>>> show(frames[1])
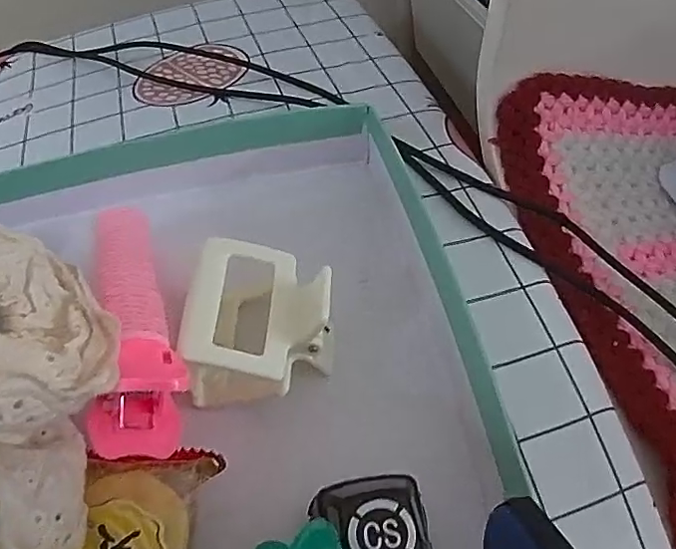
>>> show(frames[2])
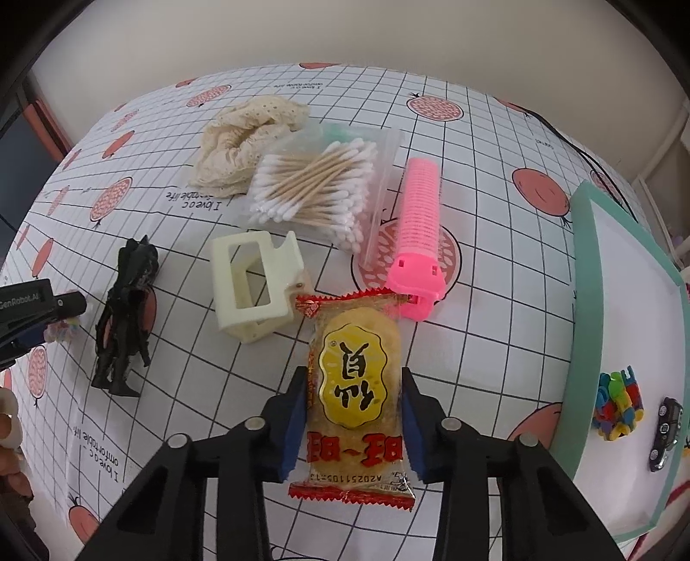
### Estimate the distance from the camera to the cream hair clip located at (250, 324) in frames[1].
190 mm.

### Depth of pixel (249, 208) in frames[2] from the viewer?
138 mm.

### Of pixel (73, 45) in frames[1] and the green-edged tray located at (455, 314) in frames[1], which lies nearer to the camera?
The green-edged tray located at (455, 314) in frames[1].

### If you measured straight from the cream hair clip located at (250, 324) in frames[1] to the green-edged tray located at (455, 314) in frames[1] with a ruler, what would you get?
66 mm.

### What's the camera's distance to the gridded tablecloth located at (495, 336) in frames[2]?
134 mm.

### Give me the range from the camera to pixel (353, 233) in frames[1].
244 mm.

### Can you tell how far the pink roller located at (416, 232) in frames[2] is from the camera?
128 mm.

